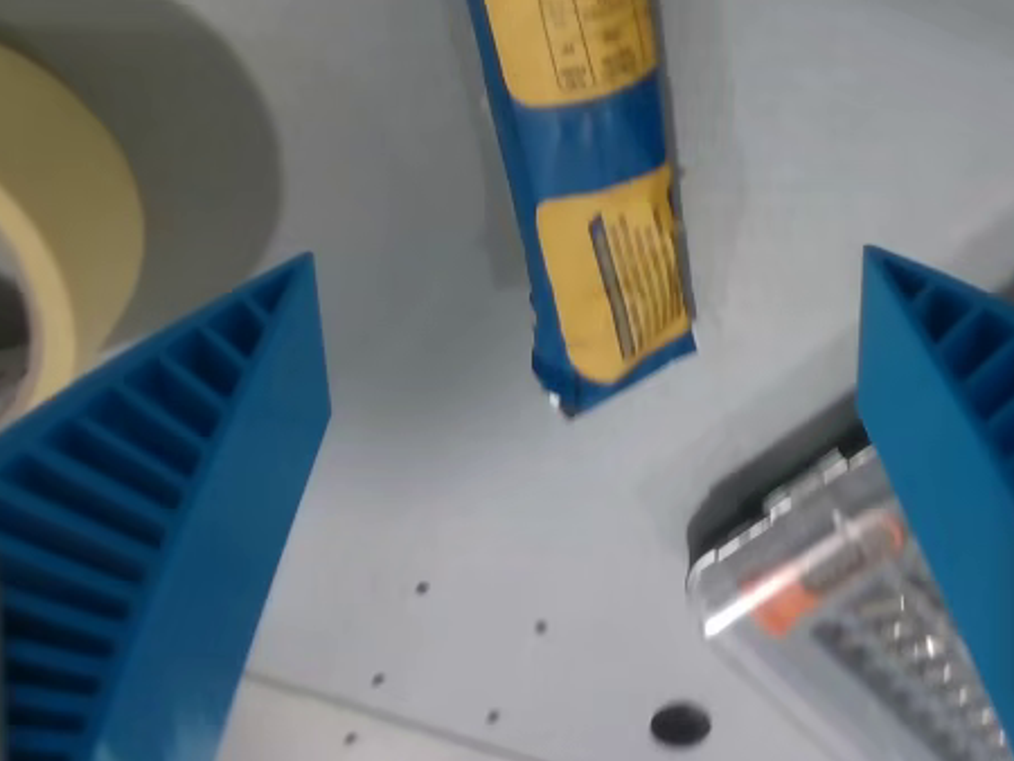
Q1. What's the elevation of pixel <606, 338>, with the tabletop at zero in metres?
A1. 0.028

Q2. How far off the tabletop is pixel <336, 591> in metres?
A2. 0.000

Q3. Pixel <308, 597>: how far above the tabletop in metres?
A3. 0.000

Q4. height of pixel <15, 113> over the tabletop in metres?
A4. 0.024

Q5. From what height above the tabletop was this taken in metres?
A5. 0.303

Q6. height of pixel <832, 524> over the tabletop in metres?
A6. 0.017

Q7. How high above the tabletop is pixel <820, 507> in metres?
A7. 0.015

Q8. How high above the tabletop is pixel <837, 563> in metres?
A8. 0.018

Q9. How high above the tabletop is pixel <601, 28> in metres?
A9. 0.029

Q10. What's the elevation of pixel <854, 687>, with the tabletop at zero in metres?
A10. 0.020

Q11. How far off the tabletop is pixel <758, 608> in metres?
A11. 0.019

